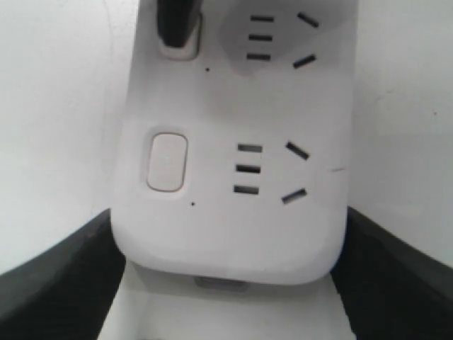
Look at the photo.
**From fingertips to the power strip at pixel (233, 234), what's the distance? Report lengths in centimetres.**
about 2.4 cm

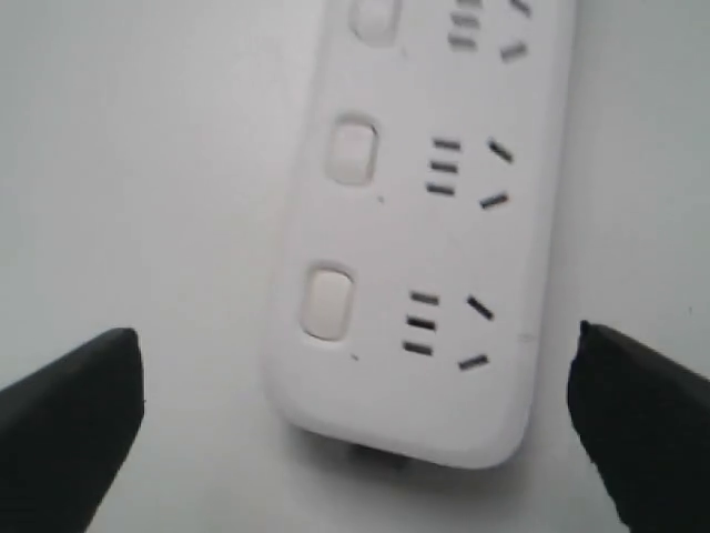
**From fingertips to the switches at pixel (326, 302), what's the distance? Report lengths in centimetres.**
about 3.4 cm

